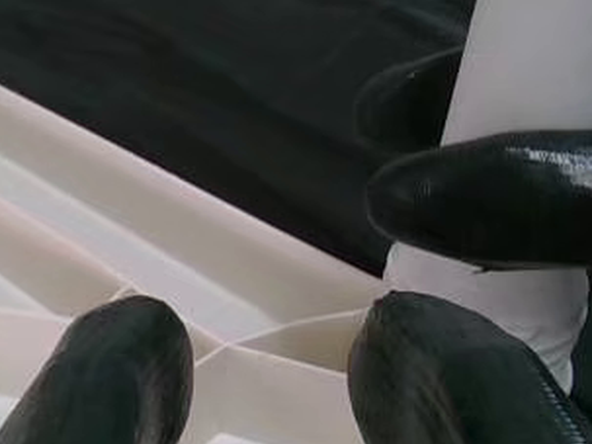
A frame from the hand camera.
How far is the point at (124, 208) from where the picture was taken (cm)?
25.9

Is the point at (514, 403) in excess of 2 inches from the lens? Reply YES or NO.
YES.

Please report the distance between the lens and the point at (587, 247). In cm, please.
15.4

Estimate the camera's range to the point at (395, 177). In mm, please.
161

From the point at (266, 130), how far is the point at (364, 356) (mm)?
259

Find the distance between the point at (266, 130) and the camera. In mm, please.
349

